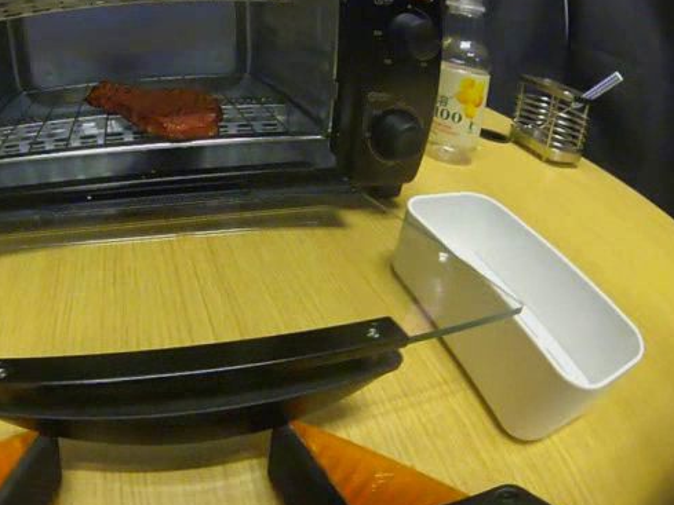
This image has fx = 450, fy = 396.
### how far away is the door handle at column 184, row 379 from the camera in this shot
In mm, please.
104 mm

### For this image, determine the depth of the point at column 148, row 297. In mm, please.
207 mm

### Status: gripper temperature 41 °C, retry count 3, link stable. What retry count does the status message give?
The retry count is 3.

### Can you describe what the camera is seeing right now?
A black toaster oven stands open on a light wooden table, with a reddish-brown piece of food on its wire rack. A white rectangular container sits to the right, with a clear bottle and a metal wire holder behind it. Orange and black gripper fingers show at the bottom edge.

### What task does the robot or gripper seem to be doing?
Opening or closing the toaster oven

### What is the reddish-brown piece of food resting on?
The oven's wire rack

